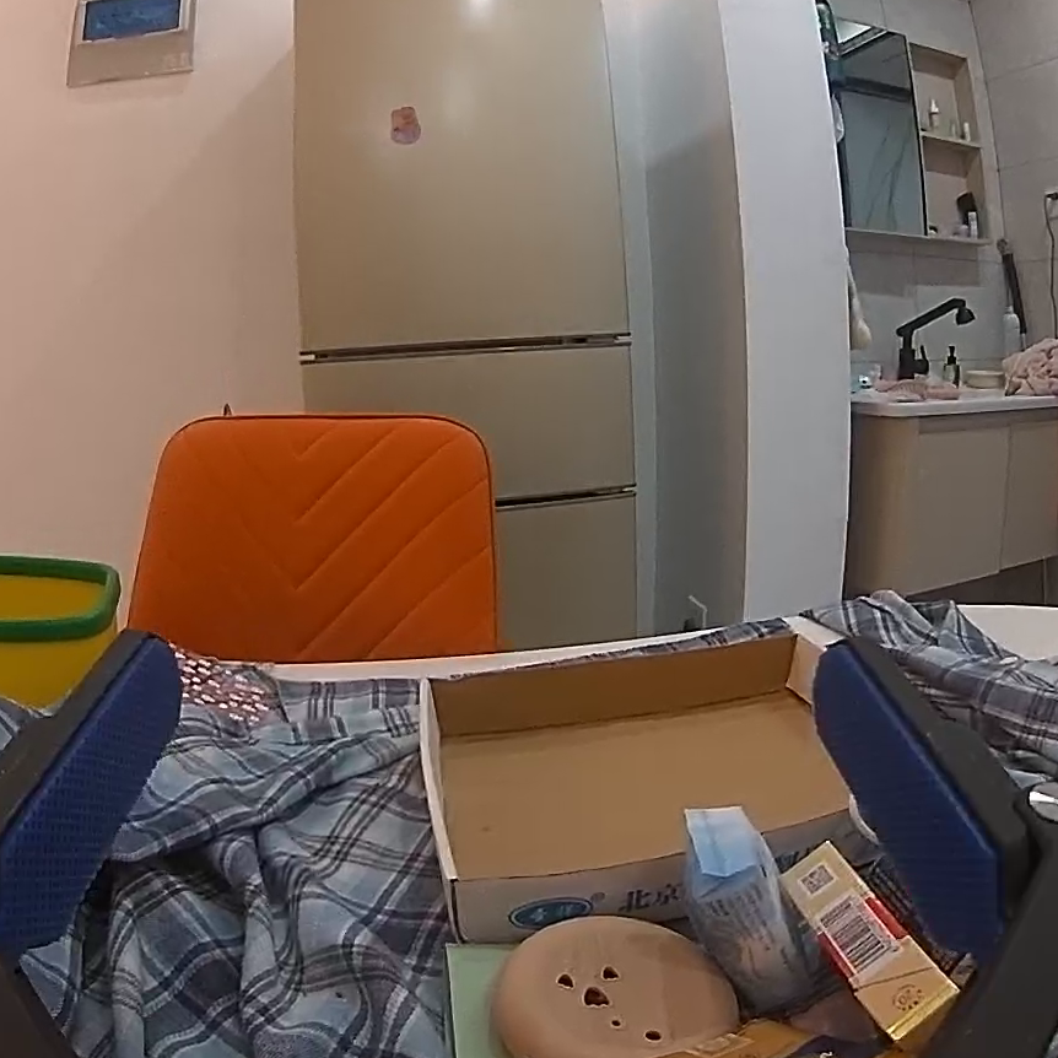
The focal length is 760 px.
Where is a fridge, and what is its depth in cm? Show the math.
Location: (459, 189)
Endpoints: (297, 274), (626, 260)
Span in pixels = √((626 - 297)² + (274 - 260)²) = 329 px
Real span ≈ 51.8 cm
Depth = focal length × real span / span in pixels = 760 × 51.8 / 329 = 119.7 cm
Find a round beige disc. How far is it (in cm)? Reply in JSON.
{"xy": [606, 999], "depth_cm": 19.0}
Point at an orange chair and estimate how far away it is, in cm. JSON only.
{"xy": [324, 533], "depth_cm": 63.0}
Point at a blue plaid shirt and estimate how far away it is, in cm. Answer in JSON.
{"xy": [275, 901], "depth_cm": 25.1}
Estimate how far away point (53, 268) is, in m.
1.50
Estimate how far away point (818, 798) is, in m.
0.32
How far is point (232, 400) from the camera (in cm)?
159.3
